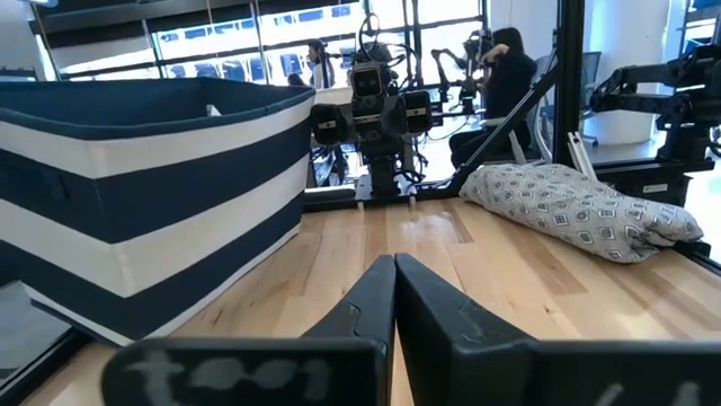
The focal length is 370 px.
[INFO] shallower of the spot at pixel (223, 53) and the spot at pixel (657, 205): The spot at pixel (657, 205)
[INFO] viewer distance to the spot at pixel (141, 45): 4395 millimeters
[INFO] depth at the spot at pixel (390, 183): 779 millimeters
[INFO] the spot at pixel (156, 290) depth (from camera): 382 millimeters
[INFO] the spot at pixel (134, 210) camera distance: 325 millimeters
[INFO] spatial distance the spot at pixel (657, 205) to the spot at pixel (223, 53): 4764 millimeters
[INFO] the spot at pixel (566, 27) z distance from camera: 645 millimeters
